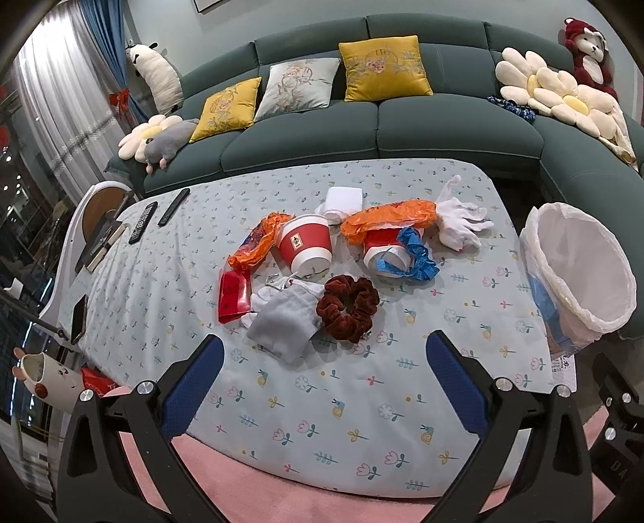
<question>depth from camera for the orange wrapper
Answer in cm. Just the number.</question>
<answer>31.2</answer>
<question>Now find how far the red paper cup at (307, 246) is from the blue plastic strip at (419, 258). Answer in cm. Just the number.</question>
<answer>14.8</answer>
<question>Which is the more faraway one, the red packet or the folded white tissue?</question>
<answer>folded white tissue</answer>
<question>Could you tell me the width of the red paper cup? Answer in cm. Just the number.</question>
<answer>7.6</answer>
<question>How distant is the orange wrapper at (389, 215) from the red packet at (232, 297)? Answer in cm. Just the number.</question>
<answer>24.6</answer>
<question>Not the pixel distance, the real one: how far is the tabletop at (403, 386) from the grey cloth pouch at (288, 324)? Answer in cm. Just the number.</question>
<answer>14.3</answer>
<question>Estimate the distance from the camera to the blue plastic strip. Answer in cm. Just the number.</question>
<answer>28.4</answer>
